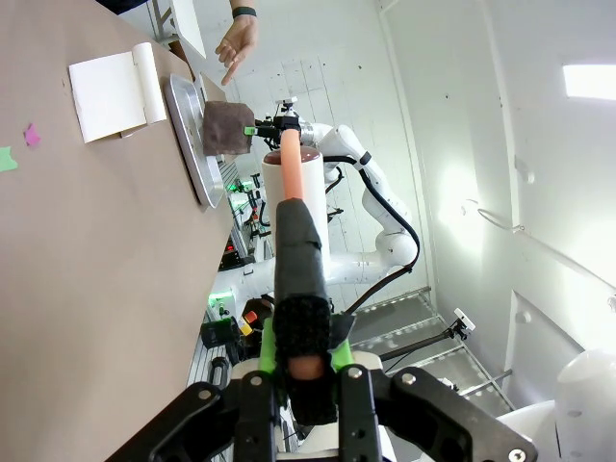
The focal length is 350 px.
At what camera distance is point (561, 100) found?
1.588m

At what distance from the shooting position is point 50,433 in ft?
0.571

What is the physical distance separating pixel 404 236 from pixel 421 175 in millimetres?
3446

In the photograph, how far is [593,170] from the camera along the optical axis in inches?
59.40

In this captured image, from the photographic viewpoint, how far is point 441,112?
10.567ft

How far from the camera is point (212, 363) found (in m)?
0.963

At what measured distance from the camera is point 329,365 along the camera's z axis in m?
0.117

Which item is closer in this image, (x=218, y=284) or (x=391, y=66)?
(x=218, y=284)

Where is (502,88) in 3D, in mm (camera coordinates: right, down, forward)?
(1384, -1179, 2111)

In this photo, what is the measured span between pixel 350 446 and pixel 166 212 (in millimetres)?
582

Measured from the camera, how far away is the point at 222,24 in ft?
11.362

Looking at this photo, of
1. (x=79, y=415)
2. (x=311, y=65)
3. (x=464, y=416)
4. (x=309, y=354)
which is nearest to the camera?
(x=464, y=416)

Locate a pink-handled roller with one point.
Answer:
(290, 172)

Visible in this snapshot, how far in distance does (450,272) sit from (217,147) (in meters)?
3.703

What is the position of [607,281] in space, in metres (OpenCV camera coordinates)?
(1.738, 0.195, 1.534)

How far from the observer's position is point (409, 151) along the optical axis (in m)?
4.204

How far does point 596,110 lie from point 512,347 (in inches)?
89.60

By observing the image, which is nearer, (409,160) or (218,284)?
(218,284)
